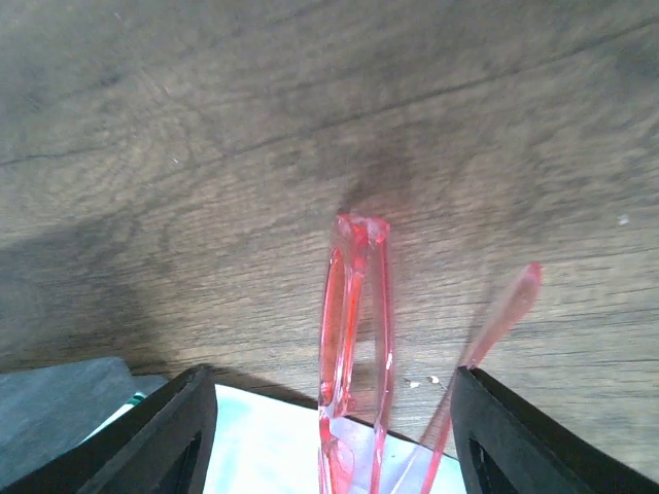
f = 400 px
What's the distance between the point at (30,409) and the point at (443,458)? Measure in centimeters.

My estimate is 15.0 centimeters.

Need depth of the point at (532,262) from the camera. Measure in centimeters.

The point at (532,262) sits about 13.2 centimeters away.

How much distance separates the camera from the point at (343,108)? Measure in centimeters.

The camera is 14.0 centimeters from the point at (343,108).

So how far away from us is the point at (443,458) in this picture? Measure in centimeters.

Estimated at 15.5 centimeters.

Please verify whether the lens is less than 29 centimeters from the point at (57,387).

yes

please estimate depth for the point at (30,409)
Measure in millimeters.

Looks like 136 millimeters.

